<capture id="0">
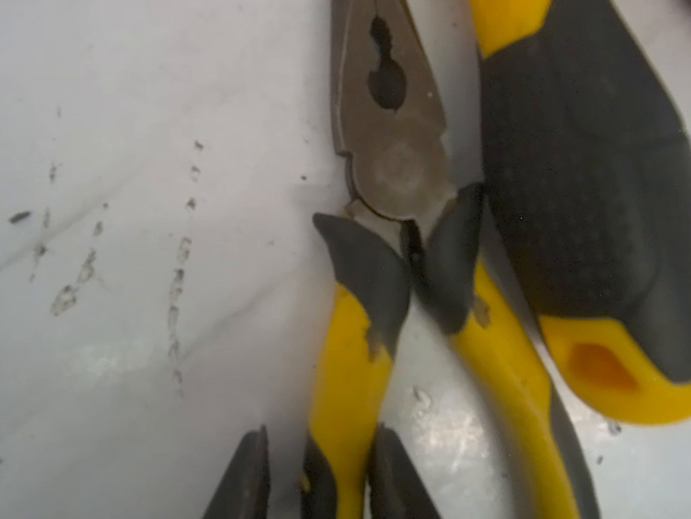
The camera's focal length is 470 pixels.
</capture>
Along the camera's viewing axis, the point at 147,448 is 10.1 cm out.
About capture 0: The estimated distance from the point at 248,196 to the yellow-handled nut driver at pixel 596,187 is 6.3 cm.
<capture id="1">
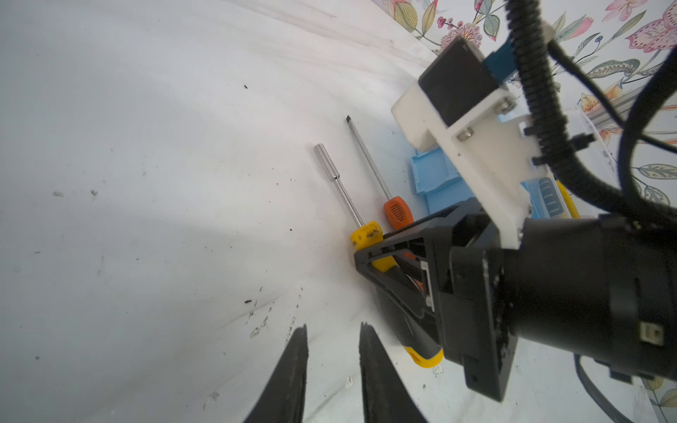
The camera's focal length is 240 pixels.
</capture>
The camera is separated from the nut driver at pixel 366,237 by 19.6 cm.
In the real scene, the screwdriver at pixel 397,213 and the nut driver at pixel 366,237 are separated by 5.2 cm, point to point.
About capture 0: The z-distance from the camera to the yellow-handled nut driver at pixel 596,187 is 7.6 cm.
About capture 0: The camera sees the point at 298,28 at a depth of 9.4 cm.
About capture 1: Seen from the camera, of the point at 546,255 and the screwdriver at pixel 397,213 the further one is the screwdriver at pixel 397,213.
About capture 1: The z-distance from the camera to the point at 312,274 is 18.0 cm.
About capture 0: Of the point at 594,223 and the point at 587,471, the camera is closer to the point at 594,223.
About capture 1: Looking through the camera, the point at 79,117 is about 13.9 cm away.
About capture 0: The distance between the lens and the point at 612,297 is 7.9 cm.
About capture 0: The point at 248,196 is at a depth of 9.7 cm.
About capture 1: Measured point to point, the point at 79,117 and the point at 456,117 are 20.9 cm apart.
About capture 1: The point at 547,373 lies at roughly 29.8 cm from the camera.
